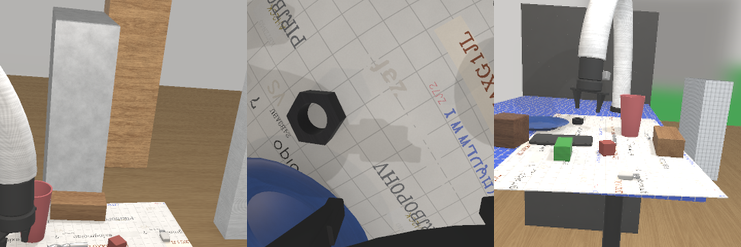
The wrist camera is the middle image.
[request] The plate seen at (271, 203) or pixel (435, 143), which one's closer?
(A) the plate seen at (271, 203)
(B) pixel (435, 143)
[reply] (B) pixel (435, 143)
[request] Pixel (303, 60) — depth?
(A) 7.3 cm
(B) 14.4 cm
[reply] (B) 14.4 cm
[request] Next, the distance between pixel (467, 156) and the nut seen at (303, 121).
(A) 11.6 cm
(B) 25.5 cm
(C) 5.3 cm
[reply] (A) 11.6 cm
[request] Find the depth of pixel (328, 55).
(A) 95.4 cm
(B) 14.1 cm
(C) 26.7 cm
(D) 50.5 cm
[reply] (B) 14.1 cm
